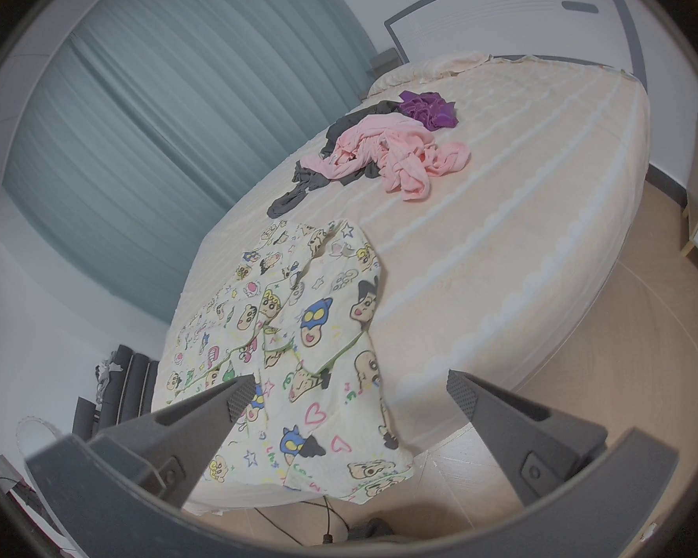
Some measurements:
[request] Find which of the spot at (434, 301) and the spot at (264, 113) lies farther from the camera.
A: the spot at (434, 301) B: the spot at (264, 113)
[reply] B
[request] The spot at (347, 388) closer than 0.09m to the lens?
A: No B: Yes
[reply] A
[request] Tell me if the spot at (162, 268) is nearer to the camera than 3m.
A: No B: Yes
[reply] B
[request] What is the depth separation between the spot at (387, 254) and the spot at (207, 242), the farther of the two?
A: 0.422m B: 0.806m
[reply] B
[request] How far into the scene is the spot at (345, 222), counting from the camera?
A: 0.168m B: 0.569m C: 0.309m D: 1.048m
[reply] C
